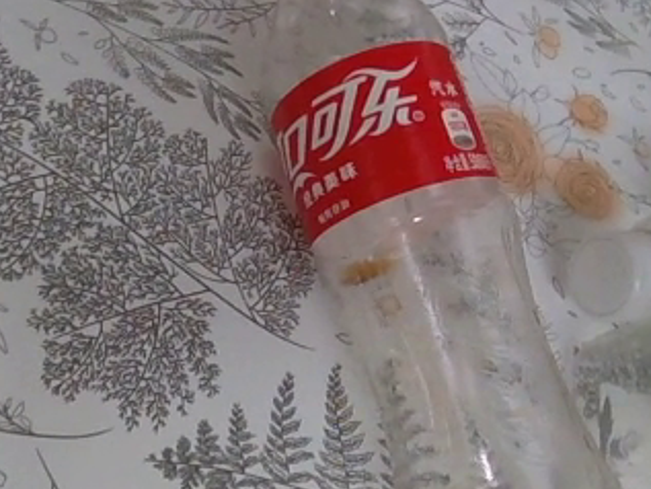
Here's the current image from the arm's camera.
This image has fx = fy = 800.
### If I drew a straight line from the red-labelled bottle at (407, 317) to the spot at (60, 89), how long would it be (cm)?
13.5

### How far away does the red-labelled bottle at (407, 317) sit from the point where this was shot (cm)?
23.1

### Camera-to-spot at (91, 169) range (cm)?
25.2

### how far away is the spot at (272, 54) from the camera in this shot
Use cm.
26.4

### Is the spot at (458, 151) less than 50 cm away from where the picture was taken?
yes

